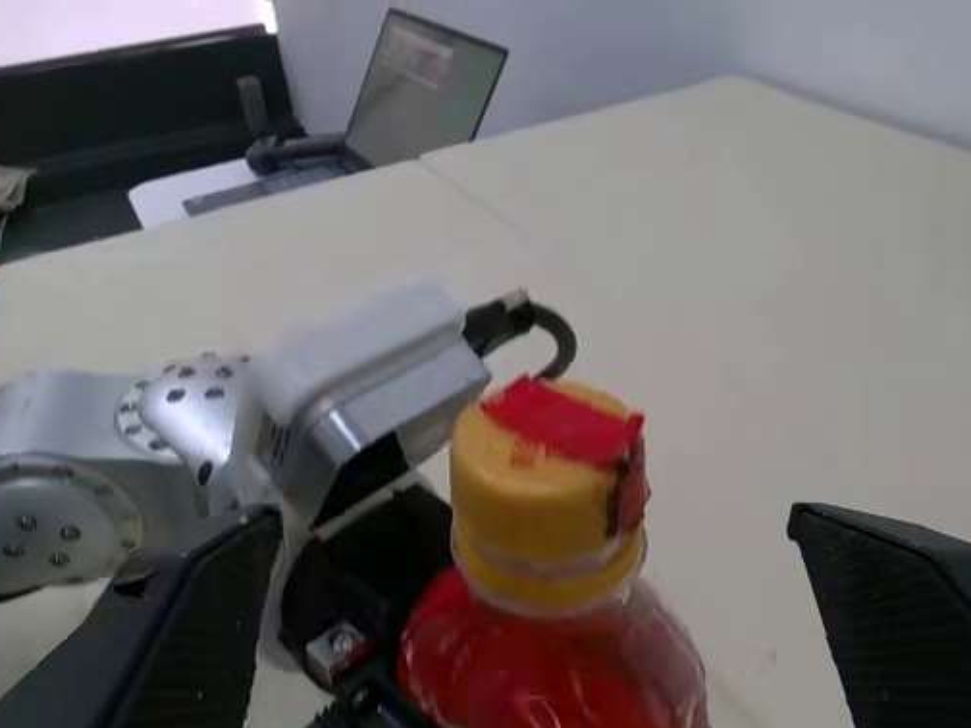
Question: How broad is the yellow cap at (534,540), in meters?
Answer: 0.031 m, roughly.

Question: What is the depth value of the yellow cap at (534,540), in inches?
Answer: That's 4.1 in.

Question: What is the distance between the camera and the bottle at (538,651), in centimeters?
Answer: Roughly 12.3 cm.

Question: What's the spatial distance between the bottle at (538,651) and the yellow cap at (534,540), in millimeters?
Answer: Roughly 28 mm in a straight line.

